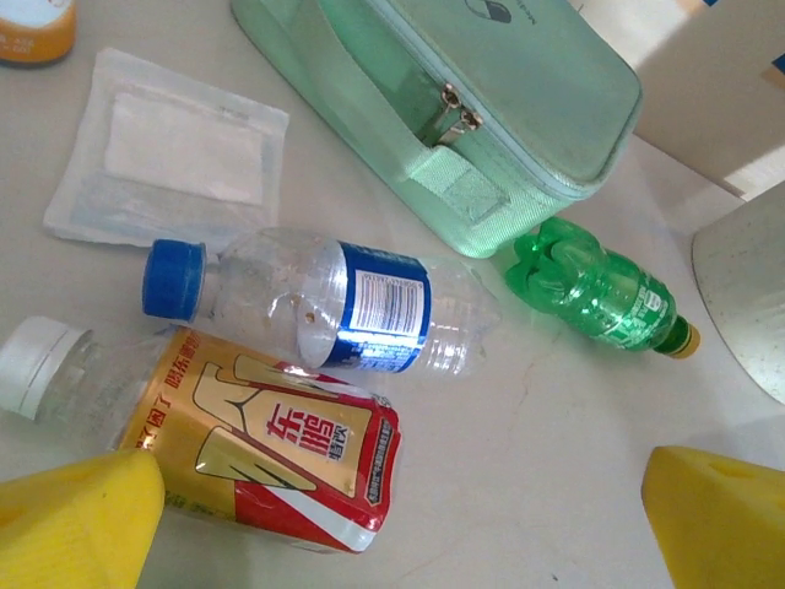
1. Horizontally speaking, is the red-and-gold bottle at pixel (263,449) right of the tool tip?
nope
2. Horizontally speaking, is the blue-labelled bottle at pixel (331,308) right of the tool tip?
nope
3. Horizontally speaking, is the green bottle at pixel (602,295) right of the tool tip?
yep
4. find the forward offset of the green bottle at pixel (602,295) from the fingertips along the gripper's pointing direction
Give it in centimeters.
20.7 centimeters
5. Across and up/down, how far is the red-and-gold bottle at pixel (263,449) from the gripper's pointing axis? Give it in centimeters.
left 4.3 centimeters / down 3.8 centimeters
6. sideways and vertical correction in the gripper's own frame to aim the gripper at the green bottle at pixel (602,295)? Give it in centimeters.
right 13.0 centimeters / down 6.1 centimeters
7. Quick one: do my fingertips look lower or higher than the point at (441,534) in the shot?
higher
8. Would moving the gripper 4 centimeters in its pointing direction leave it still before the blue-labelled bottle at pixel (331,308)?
yep
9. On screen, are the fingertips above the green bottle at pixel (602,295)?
nope
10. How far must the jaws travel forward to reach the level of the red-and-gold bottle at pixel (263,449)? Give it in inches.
1.8 inches
